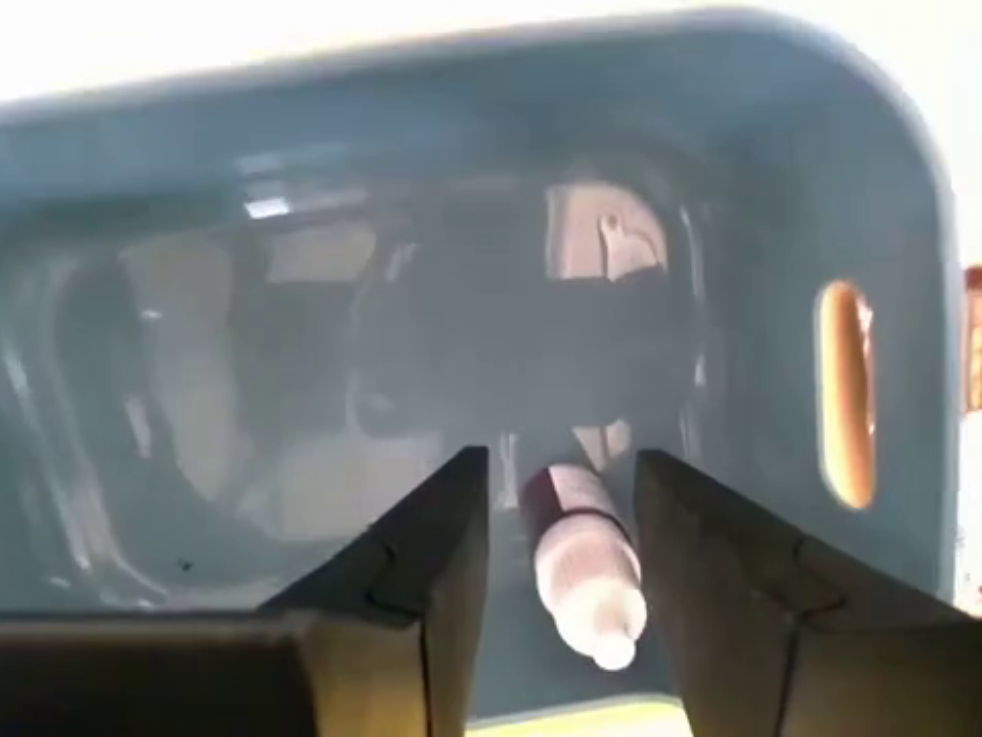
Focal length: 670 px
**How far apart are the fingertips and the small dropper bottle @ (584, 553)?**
approximately 1.2 centimeters

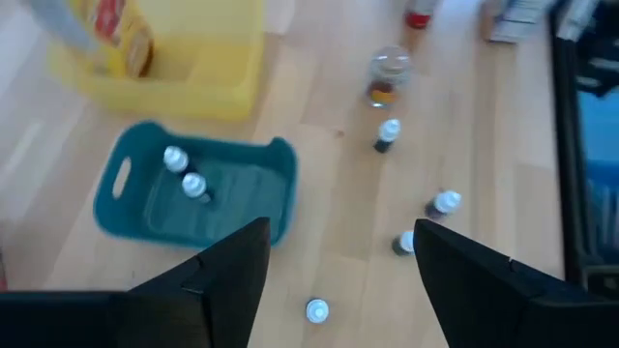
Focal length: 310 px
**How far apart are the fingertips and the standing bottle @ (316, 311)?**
approximately 15.5 centimeters

